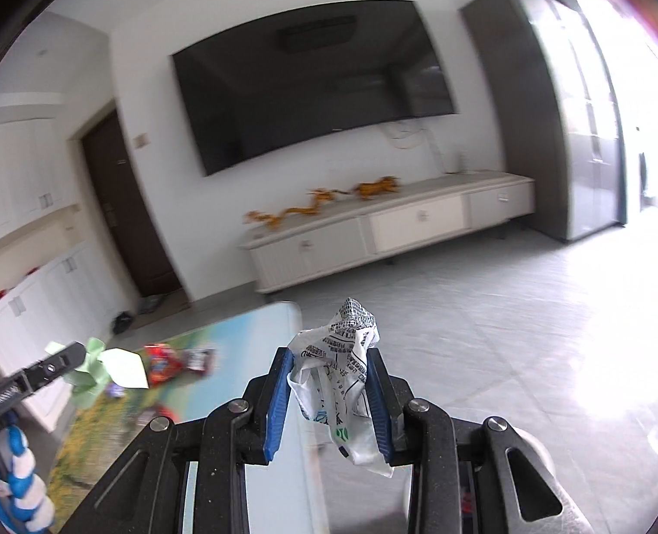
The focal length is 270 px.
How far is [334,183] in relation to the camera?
1.51m

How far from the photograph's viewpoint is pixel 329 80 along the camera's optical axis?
48.66 inches

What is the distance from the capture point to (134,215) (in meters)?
1.99

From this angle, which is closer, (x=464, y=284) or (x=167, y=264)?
(x=464, y=284)

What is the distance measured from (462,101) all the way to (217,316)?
2.20 m

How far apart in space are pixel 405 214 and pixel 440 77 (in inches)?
38.37

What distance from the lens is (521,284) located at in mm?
1055

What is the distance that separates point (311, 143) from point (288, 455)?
1499 mm

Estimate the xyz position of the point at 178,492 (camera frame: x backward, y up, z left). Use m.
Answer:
(-0.045, -0.062, 0.043)

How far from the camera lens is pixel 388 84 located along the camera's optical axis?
1271 mm

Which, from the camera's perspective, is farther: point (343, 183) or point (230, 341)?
point (343, 183)

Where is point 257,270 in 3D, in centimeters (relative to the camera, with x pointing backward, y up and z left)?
(-137.5, -1.4, 37.4)

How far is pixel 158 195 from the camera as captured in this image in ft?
4.68

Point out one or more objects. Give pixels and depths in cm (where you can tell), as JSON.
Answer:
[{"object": "crumpled white printed wrapper", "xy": [345, 372], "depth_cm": 11.1}, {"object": "green paper", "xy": [109, 365]}]

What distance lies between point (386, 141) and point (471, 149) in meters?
0.64

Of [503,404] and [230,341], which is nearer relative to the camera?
[230,341]

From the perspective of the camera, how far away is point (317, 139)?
4.637 ft

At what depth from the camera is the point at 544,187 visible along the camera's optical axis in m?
1.24
